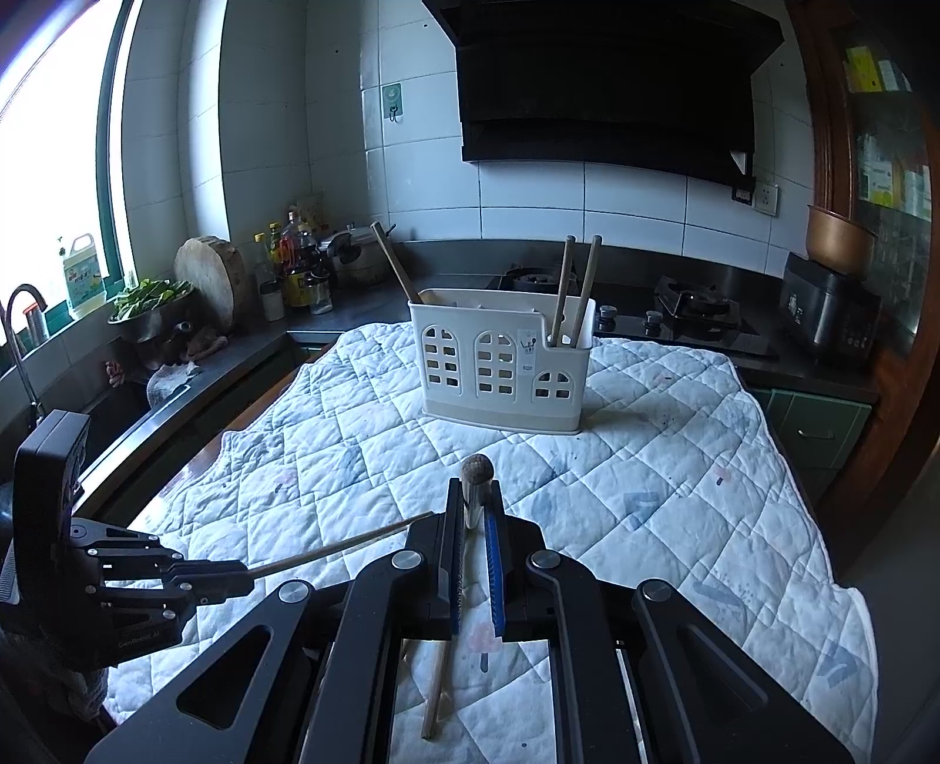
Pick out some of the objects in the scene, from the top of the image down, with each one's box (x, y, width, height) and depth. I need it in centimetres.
- round wooden cutting board: [174, 236, 78, 98], 70.7 cm
- gas stove: [489, 269, 287, 89], 77.1 cm
- white plastic basket: [409, 289, 187, 145], 37.5 cm
- white quilted mat: [106, 324, 771, 440], 33.4 cm

